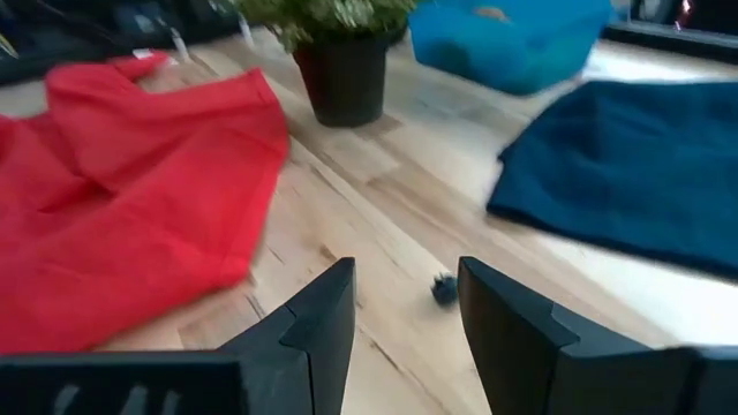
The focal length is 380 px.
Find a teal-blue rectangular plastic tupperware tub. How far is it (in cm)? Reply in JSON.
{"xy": [519, 52], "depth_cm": 33.5}
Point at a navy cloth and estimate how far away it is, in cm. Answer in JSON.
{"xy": [618, 179], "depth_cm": 24.2}
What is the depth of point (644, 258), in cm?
20.1
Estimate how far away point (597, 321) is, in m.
0.174
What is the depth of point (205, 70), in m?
0.487
